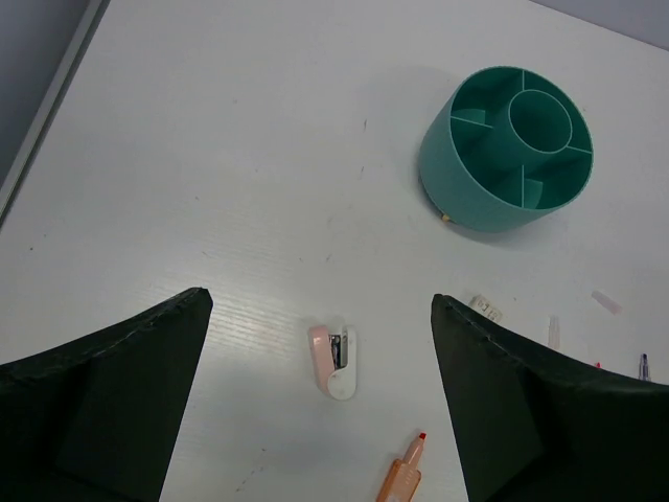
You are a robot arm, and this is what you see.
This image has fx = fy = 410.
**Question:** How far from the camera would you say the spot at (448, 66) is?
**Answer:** 0.497 m

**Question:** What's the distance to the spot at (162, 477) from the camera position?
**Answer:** 0.113 m

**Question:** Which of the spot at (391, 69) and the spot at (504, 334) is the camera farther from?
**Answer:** The spot at (391, 69)

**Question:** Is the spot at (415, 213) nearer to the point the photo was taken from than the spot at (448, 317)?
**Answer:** No

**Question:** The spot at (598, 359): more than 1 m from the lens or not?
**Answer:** No

